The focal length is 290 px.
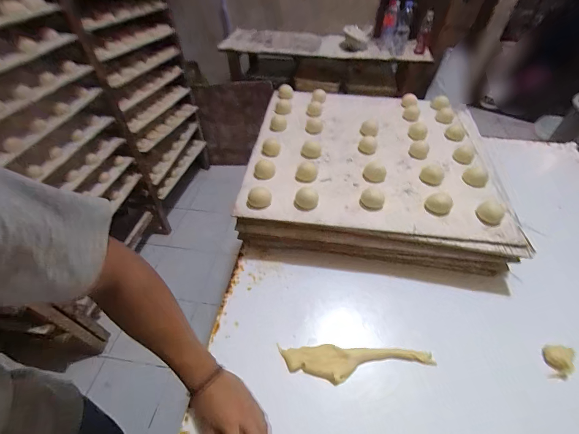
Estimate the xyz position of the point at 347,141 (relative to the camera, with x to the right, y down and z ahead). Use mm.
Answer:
(163, -210, 800)

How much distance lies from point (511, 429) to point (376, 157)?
655mm

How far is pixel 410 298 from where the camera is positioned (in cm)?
58.6

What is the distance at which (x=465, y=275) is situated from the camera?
65.5cm

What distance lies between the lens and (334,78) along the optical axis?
1.86 m

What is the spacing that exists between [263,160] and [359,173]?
0.23m

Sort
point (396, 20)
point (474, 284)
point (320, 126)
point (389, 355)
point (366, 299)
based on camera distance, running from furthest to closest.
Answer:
1. point (396, 20)
2. point (320, 126)
3. point (474, 284)
4. point (366, 299)
5. point (389, 355)

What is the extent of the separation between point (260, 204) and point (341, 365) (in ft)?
1.13

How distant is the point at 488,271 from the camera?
0.64m

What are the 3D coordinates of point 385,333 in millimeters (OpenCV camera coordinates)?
(185, 223, 549)

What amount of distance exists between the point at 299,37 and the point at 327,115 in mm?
1240

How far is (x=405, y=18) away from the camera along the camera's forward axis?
1641 millimetres

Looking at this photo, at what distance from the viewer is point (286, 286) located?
0.62 metres

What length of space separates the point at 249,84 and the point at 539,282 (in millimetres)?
1734

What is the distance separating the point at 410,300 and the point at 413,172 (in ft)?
1.03

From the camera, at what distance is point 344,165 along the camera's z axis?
72.0cm

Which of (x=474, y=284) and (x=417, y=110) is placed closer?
(x=474, y=284)

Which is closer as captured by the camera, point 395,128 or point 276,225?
point 276,225

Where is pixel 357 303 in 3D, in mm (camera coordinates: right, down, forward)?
(136, 176, 579)

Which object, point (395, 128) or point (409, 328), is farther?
point (395, 128)

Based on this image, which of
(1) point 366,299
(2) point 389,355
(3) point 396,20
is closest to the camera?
(2) point 389,355

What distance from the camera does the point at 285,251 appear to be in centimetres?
66.1

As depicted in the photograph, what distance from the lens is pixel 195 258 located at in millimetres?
635
